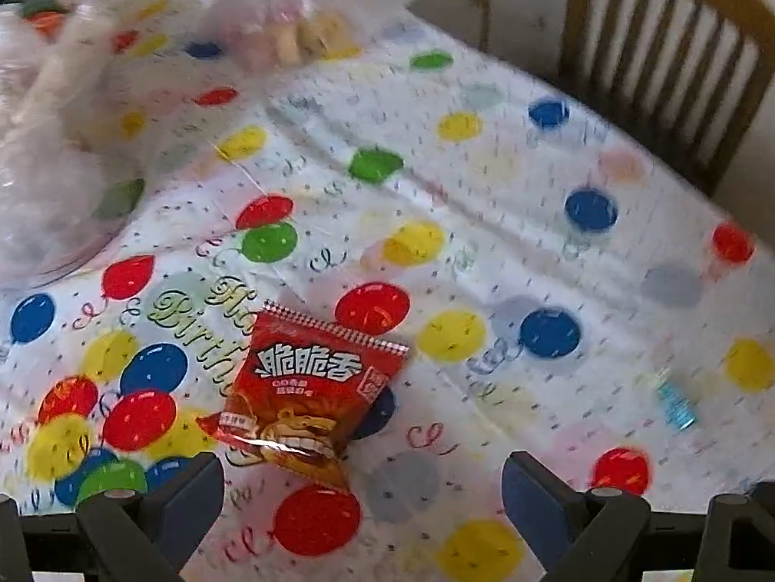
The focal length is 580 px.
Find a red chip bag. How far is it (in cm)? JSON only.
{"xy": [312, 376], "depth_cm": 33.5}
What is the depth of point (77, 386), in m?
0.37
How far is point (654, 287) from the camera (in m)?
0.39
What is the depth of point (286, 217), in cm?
43.5
